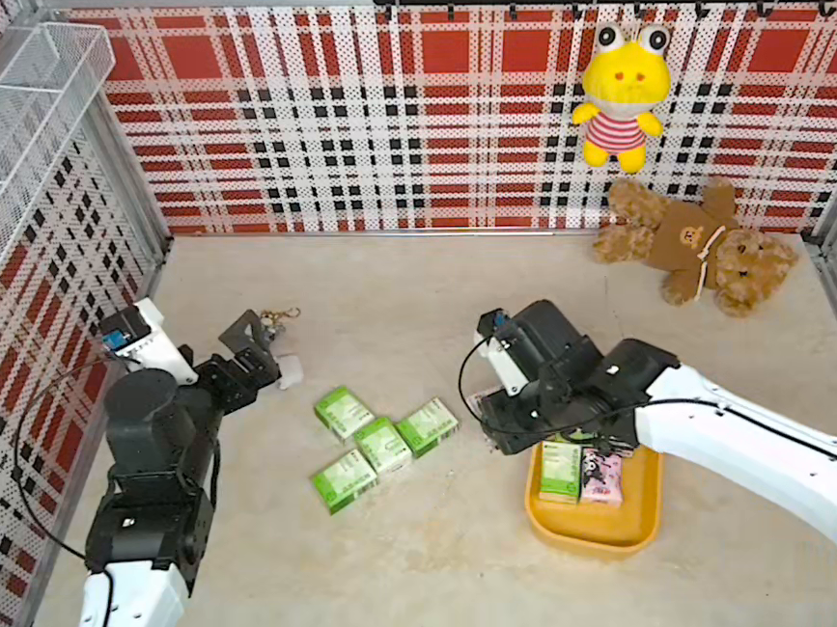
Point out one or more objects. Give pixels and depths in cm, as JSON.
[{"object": "yellow frog plush toy", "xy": [618, 121], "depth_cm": 100.3}, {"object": "brown teddy bear", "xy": [701, 249], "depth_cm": 111.3}]
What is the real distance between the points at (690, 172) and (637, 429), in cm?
73.4
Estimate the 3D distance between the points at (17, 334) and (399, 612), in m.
0.593
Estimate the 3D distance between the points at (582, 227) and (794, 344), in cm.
40.7
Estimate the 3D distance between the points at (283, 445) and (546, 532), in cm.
38.5
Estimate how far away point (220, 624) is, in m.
0.836
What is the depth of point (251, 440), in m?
0.990
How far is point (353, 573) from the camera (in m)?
0.876
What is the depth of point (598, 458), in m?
0.934
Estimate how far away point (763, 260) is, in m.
1.083
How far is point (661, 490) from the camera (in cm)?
87.5
